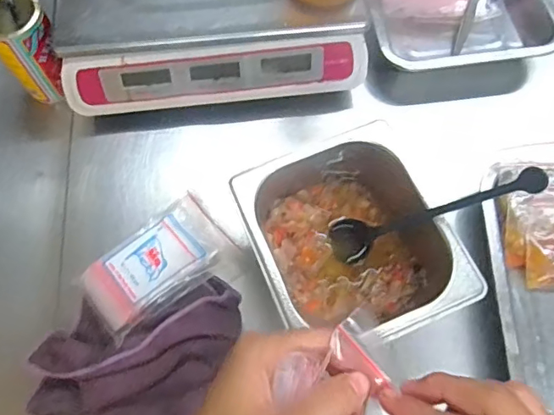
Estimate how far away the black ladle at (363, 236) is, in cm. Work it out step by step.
Endpoints: (331, 247), (546, 174)
Physical span ≈ 19.5 cm
Span in the image = √((546 - 331)² + (247 - 174)²) = 227 px
Focal length ≈ 510 px
Depth = focal length · physical span / span in the image = 510 · 19.5 / 227 = 43.8 cm
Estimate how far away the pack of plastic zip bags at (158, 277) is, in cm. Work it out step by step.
Endpoints: (94, 311), (215, 221)
Physical span ≈ 15.0 cm
Span in the image = √((215 - 94)² + (311 - 221)²) = 151 px
Depth = focal length · physical span / span in the image = 510 · 15.0 / 151 = 50.7 cm
